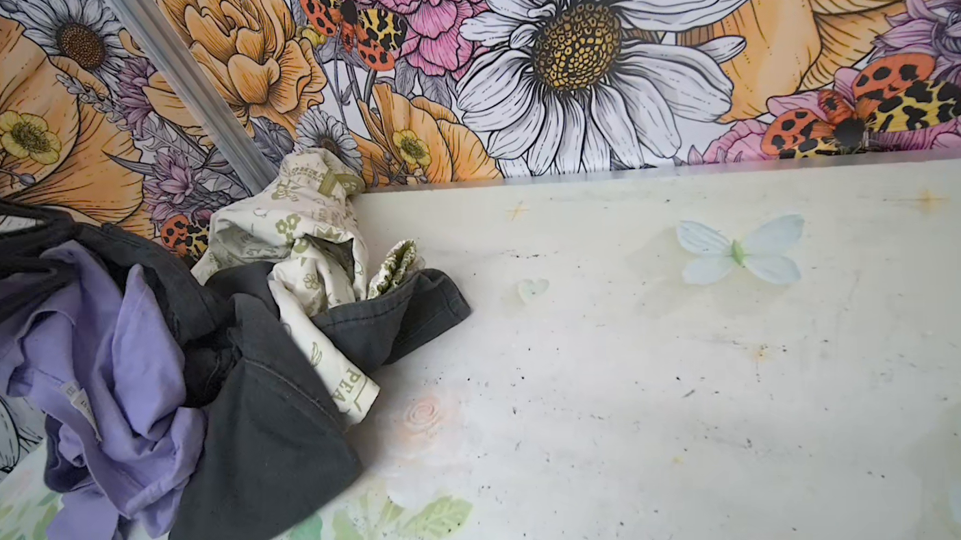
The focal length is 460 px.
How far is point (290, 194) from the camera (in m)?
0.54
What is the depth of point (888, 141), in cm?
44.1
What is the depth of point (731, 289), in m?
0.38
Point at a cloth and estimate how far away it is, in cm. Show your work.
Position in the image: (88, 353)
Endpoints: (51, 295), (154, 536)
Apparent size = √((154 − 51)² + (536 − 295)²) = 262 px
Real size ≈ 21.2 cm
Depth = focal length × real size ÷ apparent size = 460 × 21.2 ÷ 262 = 37.2 cm
